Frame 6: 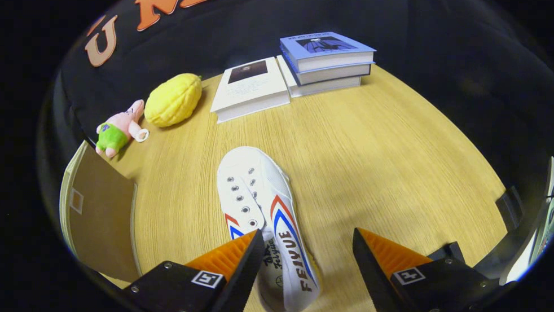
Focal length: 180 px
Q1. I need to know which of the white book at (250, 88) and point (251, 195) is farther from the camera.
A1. The white book at (250, 88) lies farther out.

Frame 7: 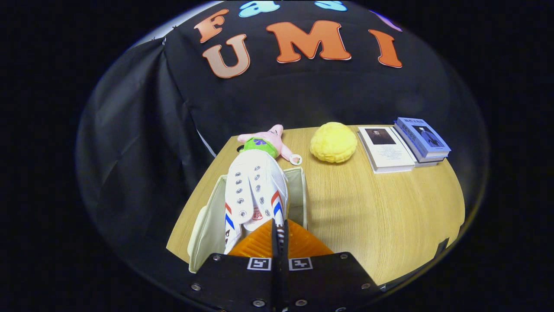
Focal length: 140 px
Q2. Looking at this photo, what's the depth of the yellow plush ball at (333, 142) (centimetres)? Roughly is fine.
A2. The yellow plush ball at (333, 142) sits about 41 centimetres away.

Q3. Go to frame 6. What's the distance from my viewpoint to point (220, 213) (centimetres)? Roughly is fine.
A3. 24 centimetres or so.

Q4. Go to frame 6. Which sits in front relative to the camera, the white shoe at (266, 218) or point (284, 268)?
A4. Point (284, 268) sits closer.

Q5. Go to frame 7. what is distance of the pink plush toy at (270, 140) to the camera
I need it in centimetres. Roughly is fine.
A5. Approximately 49 centimetres.

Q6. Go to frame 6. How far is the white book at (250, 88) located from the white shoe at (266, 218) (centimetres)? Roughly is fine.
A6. My estimate is 32 centimetres.

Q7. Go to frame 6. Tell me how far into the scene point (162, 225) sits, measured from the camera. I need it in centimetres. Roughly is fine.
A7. About 24 centimetres.

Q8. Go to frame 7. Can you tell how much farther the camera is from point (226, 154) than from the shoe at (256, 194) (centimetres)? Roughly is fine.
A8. 58 centimetres, approximately.

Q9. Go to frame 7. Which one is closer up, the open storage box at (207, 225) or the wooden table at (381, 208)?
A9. That's the open storage box.

